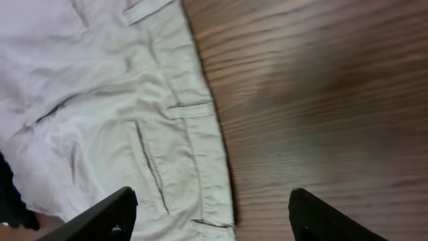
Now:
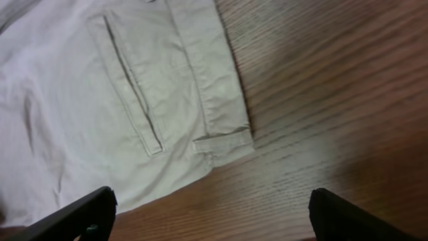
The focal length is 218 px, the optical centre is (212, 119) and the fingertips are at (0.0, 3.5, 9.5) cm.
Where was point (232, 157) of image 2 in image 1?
out of view
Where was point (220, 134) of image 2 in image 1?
[211, 224]
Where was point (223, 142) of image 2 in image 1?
[212, 230]
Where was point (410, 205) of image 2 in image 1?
out of view
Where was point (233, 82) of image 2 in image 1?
[226, 193]
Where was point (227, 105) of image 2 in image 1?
[219, 206]
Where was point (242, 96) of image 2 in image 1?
[231, 203]
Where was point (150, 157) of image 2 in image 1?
[159, 217]
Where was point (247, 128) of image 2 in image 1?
[231, 227]
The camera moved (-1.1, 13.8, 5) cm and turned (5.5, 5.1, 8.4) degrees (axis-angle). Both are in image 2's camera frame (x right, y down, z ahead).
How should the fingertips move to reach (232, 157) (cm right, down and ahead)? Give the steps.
Match in image 1: out of view, so can't triangulate
Depth ≈ 19.5 cm
Right of the camera = (x - centre x) × depth / focal length = (232 - 212) × 19.5 / 218 = 1.8 cm
Down from the camera = (y - centre y) × depth / focal length = (157 - 119) × 19.5 / 218 = 3.4 cm
From the fingertips = (right, down, depth) - fingertips = (1.8, 3.4, 19.5) - (0.0, 3.5, 9.5) = (1.8, -0.1, 10.0) cm
Between the fingers? no
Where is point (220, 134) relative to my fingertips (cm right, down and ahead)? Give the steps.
Match in image 1: (211, 224)
Lens distortion: small
With the camera's turn undone = (211, 224) rotated by (-5.5, -5.1, -8.4) degrees = (209, 252)
Shift in y = 252 - 134 = 118 px
Pixels from centre = 252 - 119 = 133 px
Depth = (focal length × move down - pixels from centre × move ahead) / shift = (218 × 13.8 - 133 × 5) / 118 = (3008.4 - 665) / 118 = 2343.4 / 118 = 19.9 cm
Right of the camera = (x - centre x) × depth / focal length = (220 - 212) × 19.9 / 218 = 0.7 cm
Down from the camera = (y - centre y) × depth / focal length = (134 - 119) × 19.9 / 218 = 1.4 cm
From the fingertips = (right, down, depth) - fingertips = (0.7, 1.4, 19.9) - (0.0, 3.5, 9.5) = (0.7, -2.1, 10.4) cm
Between the fingers? no
